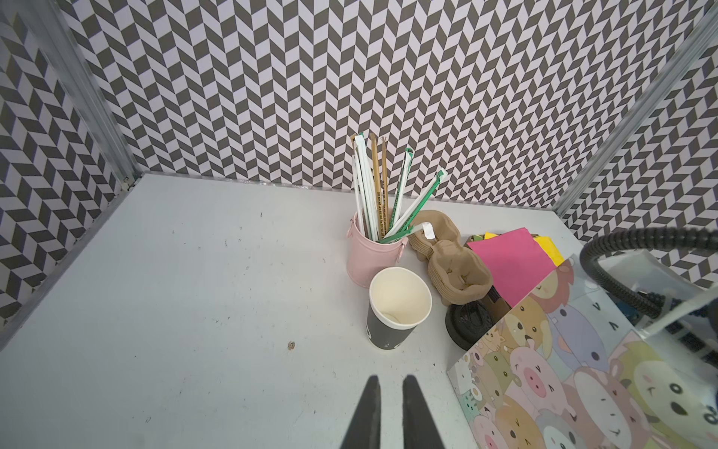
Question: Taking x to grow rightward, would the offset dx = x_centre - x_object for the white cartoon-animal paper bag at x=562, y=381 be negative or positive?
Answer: negative

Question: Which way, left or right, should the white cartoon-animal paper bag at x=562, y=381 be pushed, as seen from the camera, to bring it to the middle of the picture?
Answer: left

